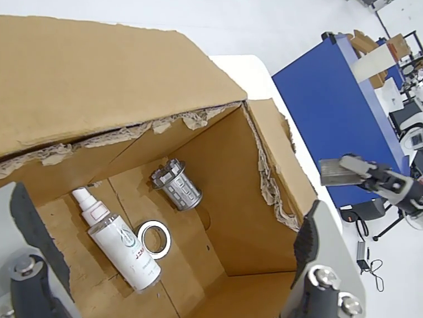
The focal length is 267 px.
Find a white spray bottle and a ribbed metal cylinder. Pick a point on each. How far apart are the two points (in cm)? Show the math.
White spray bottle: at (117, 240), depth ≈ 29.0 cm
Ribbed metal cylinder: at (178, 189), depth ≈ 36.4 cm
Gap in the image plane ≈ 8.7 cm
Depth gap = 36.4 - 29.0 = 7.4 cm
Total distance = √(gap in the image plane² + depth gap²) = √(8.7² + 7.4²) = 11.4 cm
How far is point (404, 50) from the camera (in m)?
2.601
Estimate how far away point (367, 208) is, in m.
2.506
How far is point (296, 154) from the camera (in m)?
0.742
